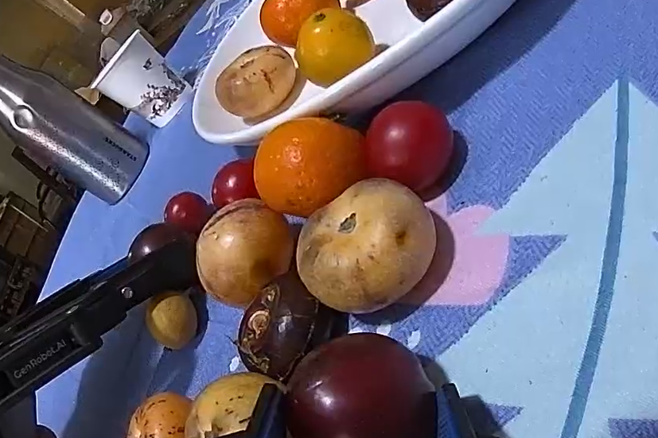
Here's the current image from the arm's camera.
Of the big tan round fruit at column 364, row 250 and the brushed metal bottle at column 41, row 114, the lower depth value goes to the big tan round fruit.
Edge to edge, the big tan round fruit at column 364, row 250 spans 4.3 centimeters.
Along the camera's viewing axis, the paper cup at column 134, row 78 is 38.8 centimeters out.
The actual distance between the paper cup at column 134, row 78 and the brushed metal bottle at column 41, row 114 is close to 9.3 centimeters.
